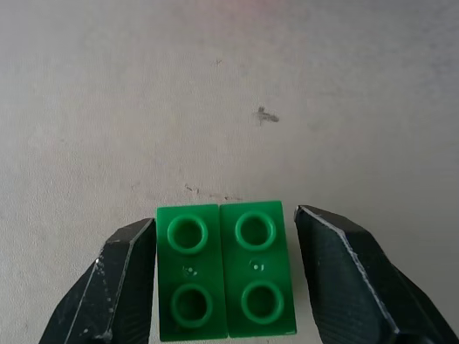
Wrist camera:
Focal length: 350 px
open gripper how much for the green cube at (258, 287)? -> 16 mm.
What is the real-world size of the green cube at (258, 287) at its longest? -> 33 mm.
